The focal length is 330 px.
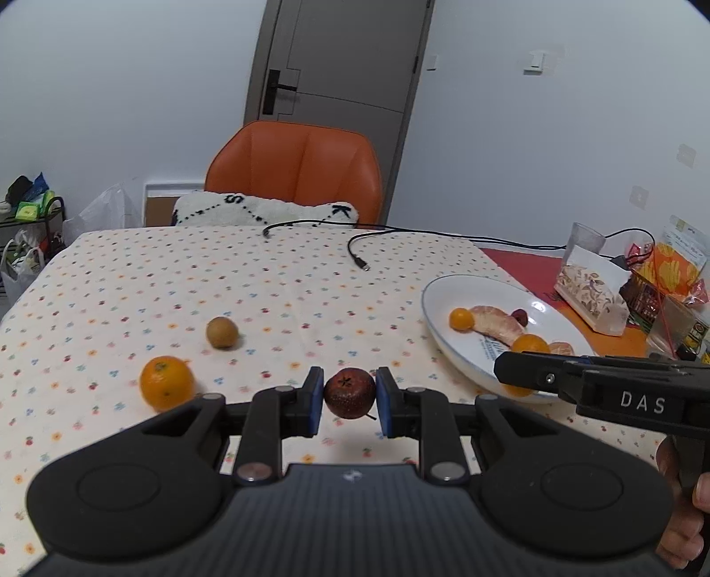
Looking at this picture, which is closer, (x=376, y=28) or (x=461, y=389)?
(x=461, y=389)

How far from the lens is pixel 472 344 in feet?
1.059

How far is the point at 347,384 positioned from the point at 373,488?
0.274 ft

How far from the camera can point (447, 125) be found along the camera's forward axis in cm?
137.6

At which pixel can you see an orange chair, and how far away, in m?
(295, 171), 0.872 m

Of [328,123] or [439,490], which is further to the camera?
[328,123]

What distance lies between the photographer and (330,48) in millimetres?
1319

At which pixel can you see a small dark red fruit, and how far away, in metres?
[349, 393], 0.135 metres

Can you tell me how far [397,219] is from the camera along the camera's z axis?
6.021 feet

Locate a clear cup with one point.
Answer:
(584, 238)

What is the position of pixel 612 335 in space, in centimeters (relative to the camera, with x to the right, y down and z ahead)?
(43.5, 6.6, 42.5)

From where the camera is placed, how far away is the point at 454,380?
0.279 m

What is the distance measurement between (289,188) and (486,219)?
0.779 metres

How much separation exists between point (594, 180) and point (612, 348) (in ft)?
2.095

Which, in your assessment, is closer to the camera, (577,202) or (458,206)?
(577,202)

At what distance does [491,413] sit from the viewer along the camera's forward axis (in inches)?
3.32

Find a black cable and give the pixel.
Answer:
[360, 262]

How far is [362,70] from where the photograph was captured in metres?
1.434

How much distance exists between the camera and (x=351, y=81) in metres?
1.453

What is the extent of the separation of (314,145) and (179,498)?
3.065ft

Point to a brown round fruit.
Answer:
[222,332]

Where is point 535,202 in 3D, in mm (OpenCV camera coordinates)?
(629, -323, 979)

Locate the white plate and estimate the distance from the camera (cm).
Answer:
(448,351), 26.2 cm
